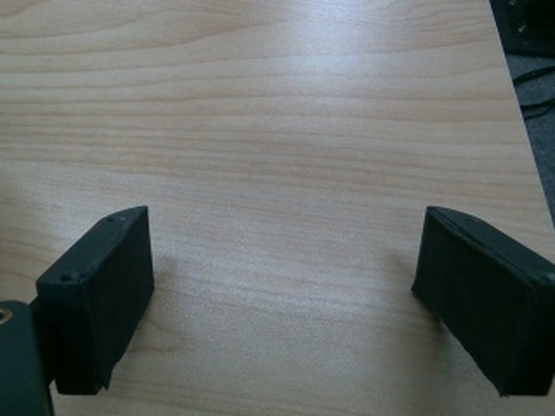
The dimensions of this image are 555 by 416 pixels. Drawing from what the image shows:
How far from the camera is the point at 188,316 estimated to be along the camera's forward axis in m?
0.099

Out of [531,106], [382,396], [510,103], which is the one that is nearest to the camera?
[382,396]

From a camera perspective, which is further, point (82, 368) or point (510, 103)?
point (510, 103)

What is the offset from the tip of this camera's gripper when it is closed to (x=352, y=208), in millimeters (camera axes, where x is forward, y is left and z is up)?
(5, -21, 6)

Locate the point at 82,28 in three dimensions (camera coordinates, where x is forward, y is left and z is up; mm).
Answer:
(153, 82, 76)

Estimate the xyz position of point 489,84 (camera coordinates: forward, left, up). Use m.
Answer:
(0.146, -0.080, 0.047)

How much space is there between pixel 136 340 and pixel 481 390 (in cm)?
8.6

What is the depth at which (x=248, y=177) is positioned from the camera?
12.1cm

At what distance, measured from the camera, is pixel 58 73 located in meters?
0.140

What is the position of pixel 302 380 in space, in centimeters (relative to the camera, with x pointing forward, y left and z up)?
(9.3, -0.6, -4.2)

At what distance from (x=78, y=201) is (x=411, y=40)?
5.55 inches

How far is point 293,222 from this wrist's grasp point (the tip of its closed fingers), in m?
0.004

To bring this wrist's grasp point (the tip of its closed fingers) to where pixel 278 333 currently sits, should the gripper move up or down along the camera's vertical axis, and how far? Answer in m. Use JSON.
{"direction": "down", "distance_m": 0.026}

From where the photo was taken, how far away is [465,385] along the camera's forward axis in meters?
0.094

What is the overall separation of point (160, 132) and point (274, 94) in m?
0.044

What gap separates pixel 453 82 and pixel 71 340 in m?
0.149

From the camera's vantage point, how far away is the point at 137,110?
0.133 meters

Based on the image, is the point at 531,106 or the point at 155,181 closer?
the point at 155,181

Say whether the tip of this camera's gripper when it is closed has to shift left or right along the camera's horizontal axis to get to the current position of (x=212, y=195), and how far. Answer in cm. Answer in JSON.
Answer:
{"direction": "left", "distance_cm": 2.2}

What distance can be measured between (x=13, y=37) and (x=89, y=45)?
0.111 feet

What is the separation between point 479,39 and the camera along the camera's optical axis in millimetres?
159

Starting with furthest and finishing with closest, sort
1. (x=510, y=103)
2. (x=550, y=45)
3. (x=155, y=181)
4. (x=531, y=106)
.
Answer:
(x=550, y=45) > (x=531, y=106) > (x=510, y=103) > (x=155, y=181)

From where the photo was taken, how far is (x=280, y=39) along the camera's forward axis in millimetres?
154

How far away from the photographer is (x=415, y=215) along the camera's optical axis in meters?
0.117

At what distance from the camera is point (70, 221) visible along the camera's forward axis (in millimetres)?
110
